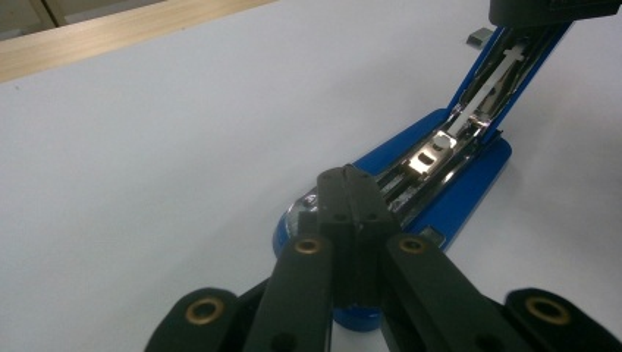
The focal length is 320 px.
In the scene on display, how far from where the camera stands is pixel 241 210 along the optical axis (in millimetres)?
146

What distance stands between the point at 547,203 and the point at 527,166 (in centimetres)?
2.5

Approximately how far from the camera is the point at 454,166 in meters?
0.142

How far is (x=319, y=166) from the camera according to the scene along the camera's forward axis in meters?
0.166

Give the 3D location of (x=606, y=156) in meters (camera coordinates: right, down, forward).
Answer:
(0.177, -0.012, 0.189)

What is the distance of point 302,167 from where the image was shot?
0.165 metres

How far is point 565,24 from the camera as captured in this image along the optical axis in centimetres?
12.3

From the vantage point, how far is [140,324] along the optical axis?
0.112 metres

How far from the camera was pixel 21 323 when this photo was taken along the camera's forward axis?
11.0cm

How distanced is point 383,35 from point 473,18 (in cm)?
10.3

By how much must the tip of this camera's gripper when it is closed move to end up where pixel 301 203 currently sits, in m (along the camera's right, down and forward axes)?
(-0.013, 0.002, 0.000)

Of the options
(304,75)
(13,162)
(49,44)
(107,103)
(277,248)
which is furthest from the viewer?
(49,44)

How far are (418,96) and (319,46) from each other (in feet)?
0.280

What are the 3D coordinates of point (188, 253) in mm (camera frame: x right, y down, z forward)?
(-50, 32, 131)

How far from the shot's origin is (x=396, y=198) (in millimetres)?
112

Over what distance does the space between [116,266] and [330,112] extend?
135mm

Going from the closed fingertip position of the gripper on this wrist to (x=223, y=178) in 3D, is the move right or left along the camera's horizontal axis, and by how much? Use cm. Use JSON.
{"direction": "left", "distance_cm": 5.3}

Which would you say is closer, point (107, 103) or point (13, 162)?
point (13, 162)

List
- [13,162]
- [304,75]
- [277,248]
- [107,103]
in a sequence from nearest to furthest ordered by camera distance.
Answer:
[277,248] < [13,162] < [107,103] < [304,75]

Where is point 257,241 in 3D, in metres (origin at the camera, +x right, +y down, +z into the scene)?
(-0.023, 0.028, 0.136)

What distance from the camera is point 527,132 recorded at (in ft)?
0.647

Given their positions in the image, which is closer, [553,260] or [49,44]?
[553,260]

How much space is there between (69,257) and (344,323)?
0.111 metres

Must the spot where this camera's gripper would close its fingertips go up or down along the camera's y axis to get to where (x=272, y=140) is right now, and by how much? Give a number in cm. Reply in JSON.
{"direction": "up", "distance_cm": 2.7}

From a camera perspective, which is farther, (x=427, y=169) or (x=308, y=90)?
(x=308, y=90)

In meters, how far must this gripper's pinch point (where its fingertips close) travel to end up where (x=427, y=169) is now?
0.046

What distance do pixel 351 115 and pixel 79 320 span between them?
0.528ft
